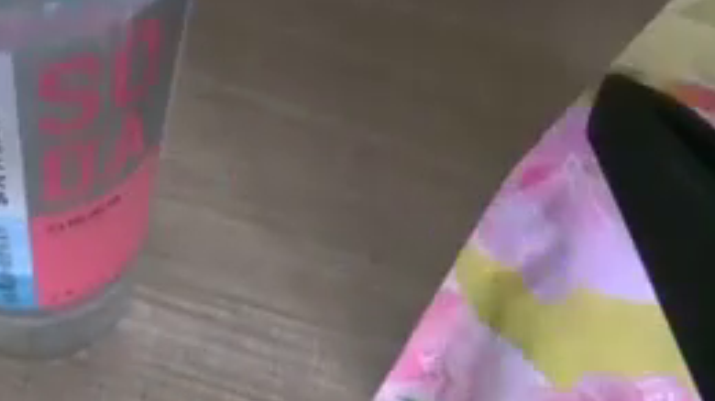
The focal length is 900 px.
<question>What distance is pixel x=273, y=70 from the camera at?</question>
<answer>about 0.295 m</answer>
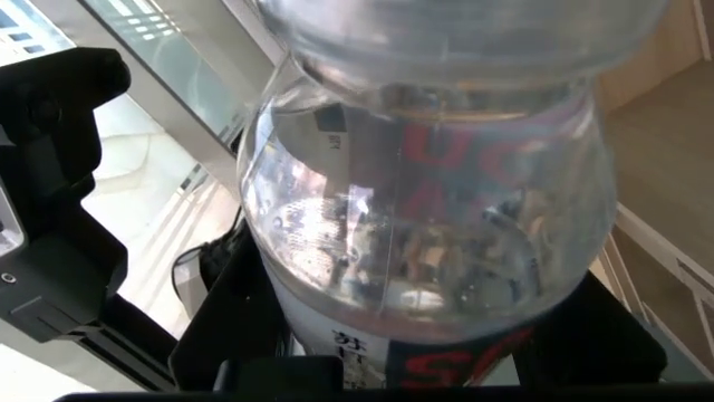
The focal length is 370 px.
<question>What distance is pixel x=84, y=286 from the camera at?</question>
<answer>about 0.240 m</answer>
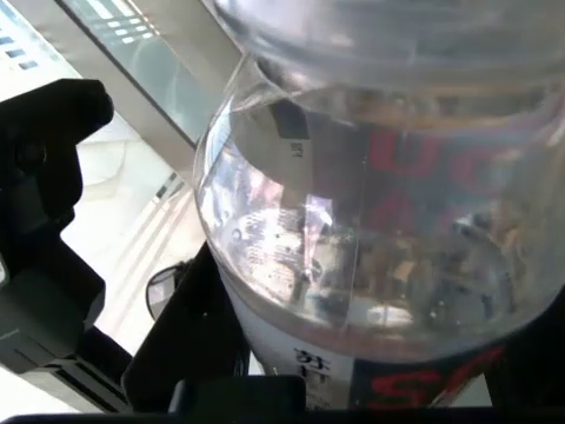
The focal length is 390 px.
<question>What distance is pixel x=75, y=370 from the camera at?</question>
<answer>about 0.281 m</answer>
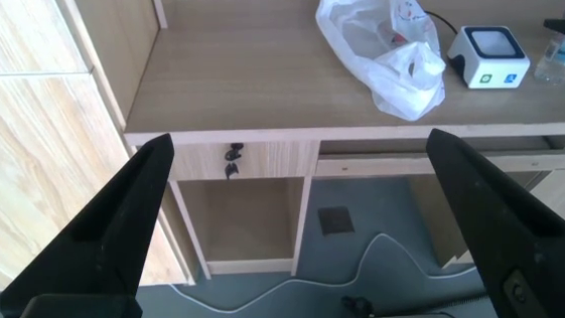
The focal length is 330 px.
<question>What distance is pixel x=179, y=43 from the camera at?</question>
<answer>about 0.686 m</answer>
